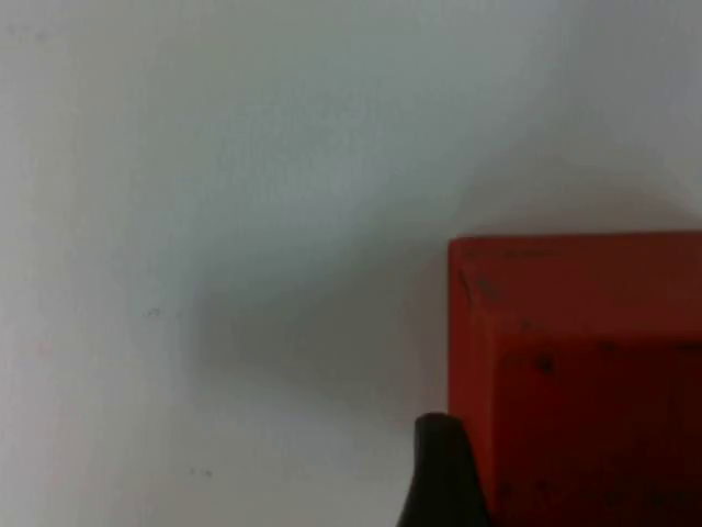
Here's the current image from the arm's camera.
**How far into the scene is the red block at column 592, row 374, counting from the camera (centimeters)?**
About 8.7 cm

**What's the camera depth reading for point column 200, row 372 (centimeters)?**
About 13.5 cm

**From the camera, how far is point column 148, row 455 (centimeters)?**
About 14.0 cm

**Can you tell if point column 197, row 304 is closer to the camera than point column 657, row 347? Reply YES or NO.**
NO

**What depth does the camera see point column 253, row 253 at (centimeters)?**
About 12.8 cm

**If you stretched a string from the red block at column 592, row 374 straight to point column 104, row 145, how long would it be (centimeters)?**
About 9.2 cm

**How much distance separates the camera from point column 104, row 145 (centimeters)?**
About 12.3 cm

